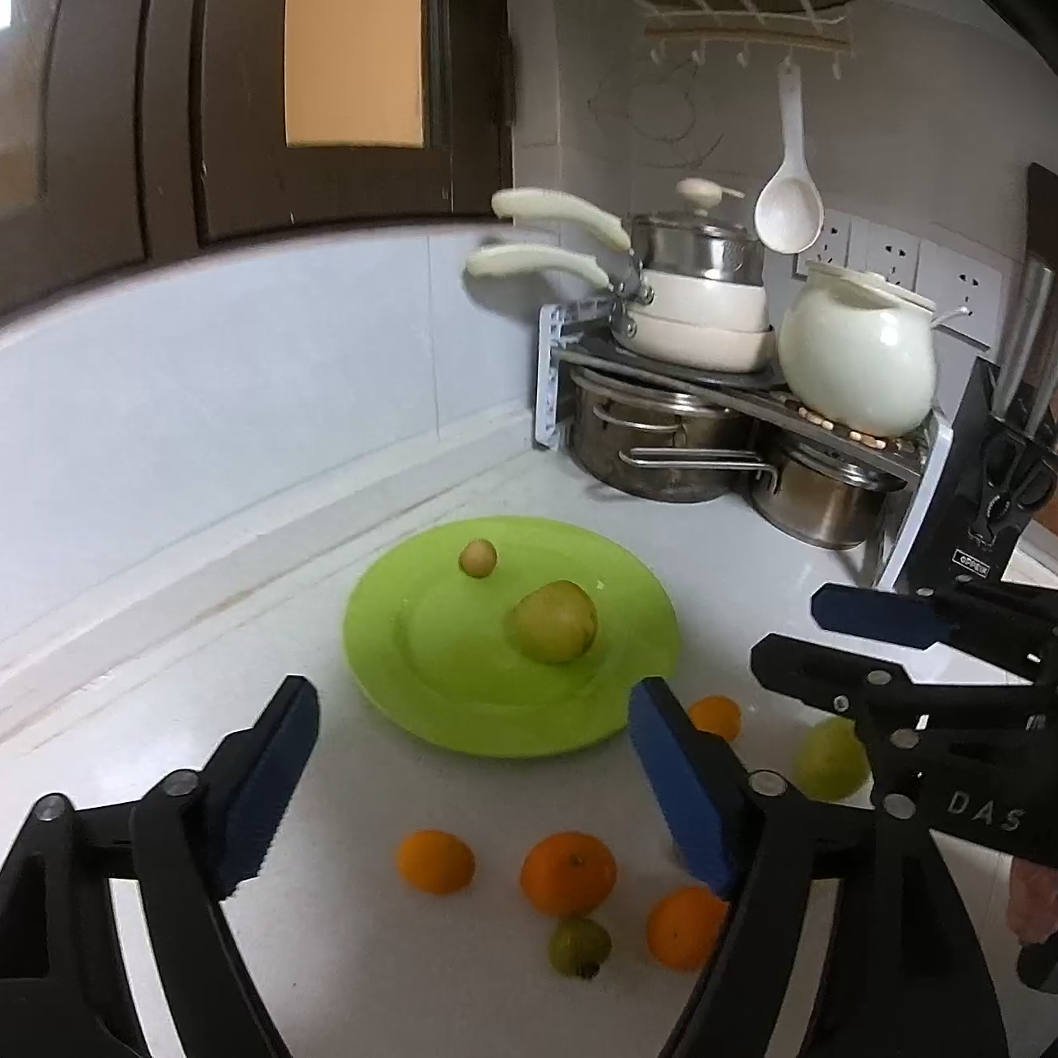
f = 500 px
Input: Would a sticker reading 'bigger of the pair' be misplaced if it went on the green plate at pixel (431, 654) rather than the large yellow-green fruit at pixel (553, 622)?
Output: No.
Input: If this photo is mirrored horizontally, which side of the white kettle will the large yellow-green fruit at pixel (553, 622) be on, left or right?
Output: Right.
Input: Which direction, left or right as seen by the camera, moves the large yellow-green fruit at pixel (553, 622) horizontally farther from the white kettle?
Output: Left.
